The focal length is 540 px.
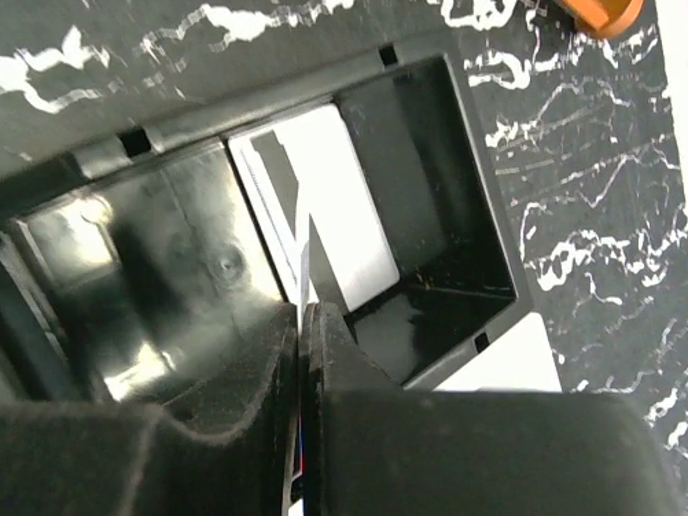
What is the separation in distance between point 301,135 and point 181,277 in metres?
0.083

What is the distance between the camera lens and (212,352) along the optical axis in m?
0.230

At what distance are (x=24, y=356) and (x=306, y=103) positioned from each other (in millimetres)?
117

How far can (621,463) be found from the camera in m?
0.032

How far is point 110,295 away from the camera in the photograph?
207 millimetres

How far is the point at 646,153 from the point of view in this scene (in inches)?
16.35

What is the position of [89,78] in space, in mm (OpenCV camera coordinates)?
(-97, -68, 201)

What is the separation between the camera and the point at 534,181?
34.5 cm

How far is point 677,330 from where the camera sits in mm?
450

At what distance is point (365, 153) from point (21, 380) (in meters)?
0.169

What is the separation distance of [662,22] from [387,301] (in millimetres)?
346

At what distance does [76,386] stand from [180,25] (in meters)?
0.147

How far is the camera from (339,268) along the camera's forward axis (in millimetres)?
257

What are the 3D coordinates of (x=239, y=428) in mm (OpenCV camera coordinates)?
(-12, 19, 60)

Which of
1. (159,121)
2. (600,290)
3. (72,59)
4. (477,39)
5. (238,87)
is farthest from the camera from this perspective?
(600,290)

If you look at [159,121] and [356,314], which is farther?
[356,314]

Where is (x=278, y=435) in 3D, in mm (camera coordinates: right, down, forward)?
(-12, 33, 100)

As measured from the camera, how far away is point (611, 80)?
0.387 meters

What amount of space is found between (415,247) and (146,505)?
0.750ft

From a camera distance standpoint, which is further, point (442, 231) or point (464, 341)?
point (442, 231)

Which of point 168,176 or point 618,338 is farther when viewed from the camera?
point 618,338

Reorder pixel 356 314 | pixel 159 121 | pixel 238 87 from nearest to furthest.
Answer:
1. pixel 159 121
2. pixel 238 87
3. pixel 356 314

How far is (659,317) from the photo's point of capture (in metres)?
0.435
